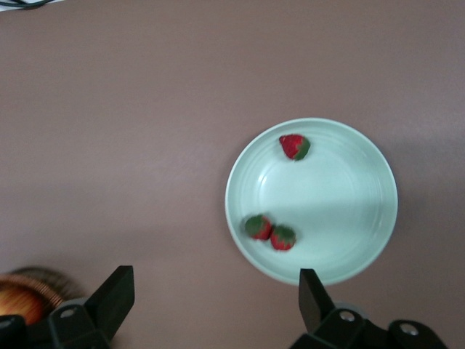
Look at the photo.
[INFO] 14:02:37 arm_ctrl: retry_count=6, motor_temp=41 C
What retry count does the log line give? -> The retry count is 6.
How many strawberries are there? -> There are three strawberries.
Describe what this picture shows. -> A pale mint-green plate with strawberries on it sits on a brownish surface, with black gripper fingers at the bottom edge and a round, brown, wooden-looking object in the lower left corner.
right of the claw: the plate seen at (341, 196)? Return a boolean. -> true
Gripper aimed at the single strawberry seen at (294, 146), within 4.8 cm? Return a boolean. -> false
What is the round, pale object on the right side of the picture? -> It is a pale green plate.
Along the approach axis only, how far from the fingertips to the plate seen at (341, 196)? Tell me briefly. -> Approximately 18.5 cm.
